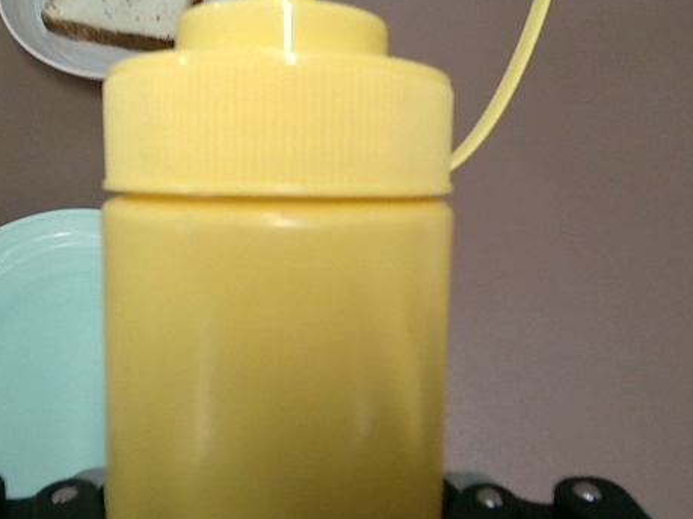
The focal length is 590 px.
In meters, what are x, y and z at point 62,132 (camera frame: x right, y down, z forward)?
(-0.192, -0.086, 0.384)

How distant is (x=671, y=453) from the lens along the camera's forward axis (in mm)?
325

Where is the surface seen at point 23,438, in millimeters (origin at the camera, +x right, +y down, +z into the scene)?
(-176, 97, 319)

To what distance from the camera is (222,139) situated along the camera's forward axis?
3.02 inches

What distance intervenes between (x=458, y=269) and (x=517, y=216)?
0.170 feet

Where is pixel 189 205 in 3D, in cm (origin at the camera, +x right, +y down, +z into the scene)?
(-2.1, -0.7, 7.9)

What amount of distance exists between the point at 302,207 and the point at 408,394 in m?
0.033

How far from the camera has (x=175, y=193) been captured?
0.079 metres

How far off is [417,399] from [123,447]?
0.149 feet

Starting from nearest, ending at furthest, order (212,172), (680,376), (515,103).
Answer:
(212,172) < (680,376) < (515,103)

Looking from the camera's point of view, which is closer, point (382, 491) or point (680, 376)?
point (382, 491)

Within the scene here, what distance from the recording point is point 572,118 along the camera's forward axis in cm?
38.7

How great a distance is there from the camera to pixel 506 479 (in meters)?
0.322

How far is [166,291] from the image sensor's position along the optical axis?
8.0 centimetres

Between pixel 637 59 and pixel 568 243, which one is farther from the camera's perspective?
pixel 637 59

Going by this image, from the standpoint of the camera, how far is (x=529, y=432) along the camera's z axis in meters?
0.329

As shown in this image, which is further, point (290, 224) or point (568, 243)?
point (568, 243)

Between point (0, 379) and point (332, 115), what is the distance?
12.92 inches

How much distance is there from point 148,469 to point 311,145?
53mm

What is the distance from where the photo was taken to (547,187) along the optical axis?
0.372m

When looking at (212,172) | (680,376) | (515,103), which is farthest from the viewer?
(515,103)

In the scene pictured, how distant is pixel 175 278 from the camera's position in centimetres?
7.9

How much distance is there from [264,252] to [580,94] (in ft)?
1.231
